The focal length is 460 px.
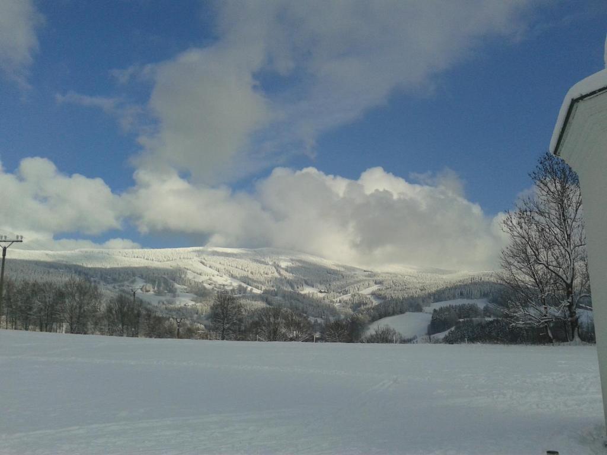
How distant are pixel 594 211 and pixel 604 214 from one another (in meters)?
0.34

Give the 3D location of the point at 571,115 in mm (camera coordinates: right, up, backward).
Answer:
(3513, 1474, -6043)

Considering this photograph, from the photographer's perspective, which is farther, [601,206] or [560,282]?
[560,282]

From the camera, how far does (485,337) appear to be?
176 ft

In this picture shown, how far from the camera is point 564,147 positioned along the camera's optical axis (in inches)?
263

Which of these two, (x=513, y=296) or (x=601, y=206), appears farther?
(x=513, y=296)

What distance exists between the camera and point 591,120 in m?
5.84

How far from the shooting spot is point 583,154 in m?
6.44

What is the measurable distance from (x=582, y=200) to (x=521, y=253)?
2458 centimetres

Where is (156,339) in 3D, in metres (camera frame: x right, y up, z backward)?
(-11.60, -8.88, -36.41)

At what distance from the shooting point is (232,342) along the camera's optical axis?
35.1m

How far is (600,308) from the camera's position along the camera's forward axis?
634 cm

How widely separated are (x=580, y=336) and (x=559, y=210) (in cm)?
851

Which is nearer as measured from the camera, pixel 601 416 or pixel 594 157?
pixel 594 157

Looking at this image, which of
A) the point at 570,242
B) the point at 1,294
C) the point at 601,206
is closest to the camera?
the point at 601,206

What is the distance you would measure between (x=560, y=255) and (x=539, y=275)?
70.8 inches

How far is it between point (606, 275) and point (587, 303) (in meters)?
27.4

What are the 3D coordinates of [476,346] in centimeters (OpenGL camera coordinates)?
(1129, -774, -2998)

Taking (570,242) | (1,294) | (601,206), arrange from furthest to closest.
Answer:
(1,294) → (570,242) → (601,206)

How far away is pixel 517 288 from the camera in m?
30.2

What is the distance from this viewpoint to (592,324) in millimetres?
33250

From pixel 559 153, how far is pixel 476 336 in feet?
192

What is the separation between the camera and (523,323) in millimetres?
28266
